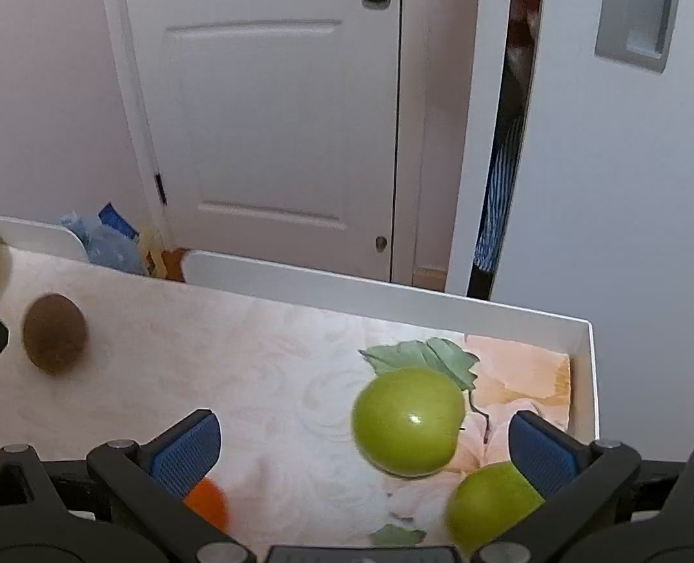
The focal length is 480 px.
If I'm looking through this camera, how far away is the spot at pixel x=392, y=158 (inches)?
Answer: 46.5 in
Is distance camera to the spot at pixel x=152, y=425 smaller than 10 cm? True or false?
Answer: false
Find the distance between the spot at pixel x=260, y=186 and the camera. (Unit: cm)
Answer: 135.5 cm
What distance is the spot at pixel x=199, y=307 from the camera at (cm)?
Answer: 32.5 cm
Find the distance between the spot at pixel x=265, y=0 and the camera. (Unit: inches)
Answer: 39.2 in
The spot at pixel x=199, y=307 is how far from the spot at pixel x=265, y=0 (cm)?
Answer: 96.5 cm
